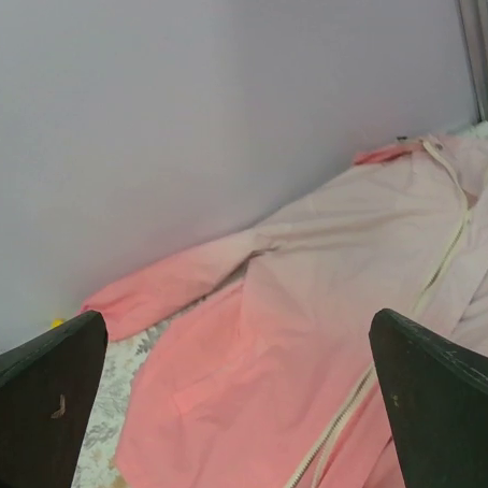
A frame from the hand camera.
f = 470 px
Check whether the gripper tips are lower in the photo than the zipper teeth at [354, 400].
no
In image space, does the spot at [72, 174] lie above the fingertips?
yes
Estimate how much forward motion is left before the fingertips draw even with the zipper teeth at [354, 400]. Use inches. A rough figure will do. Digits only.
5
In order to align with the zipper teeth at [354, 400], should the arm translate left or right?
right
